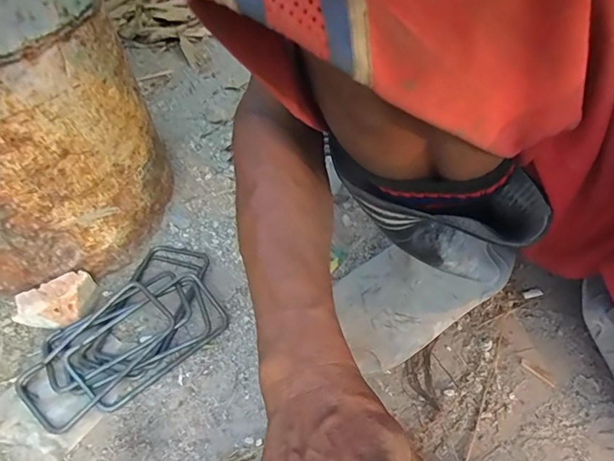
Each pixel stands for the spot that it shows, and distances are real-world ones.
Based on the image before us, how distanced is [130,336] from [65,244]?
0.370ft

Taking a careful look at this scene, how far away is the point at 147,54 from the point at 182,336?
23.89 inches

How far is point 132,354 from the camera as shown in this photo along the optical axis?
16.98 inches

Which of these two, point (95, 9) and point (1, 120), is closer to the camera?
point (1, 120)

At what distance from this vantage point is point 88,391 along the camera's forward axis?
0.412m

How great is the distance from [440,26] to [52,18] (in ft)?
1.153

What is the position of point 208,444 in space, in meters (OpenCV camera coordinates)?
(-0.088, 0.194, 0.386)

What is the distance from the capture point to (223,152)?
645mm

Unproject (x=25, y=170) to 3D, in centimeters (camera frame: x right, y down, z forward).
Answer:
(-23.8, -4.9, 39.6)

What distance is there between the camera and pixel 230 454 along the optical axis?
1.238 feet

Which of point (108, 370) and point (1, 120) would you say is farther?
point (108, 370)

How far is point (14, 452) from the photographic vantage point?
385 millimetres

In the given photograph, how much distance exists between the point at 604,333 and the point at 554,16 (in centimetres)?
35.0

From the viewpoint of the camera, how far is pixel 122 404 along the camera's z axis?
1.361 ft

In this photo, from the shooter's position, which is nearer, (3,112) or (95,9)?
(3,112)

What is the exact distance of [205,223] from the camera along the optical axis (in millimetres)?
551

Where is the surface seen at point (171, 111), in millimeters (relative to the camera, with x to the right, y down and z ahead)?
(-211, -185, 730)

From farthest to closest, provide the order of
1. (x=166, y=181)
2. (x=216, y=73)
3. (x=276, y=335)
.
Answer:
1. (x=216, y=73)
2. (x=166, y=181)
3. (x=276, y=335)

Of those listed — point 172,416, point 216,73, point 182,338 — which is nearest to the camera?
point 172,416

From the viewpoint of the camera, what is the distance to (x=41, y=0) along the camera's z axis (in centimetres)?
35.8

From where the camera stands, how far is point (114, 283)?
1.665ft

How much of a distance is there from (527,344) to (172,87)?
0.674m

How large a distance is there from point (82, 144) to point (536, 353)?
1.571 feet
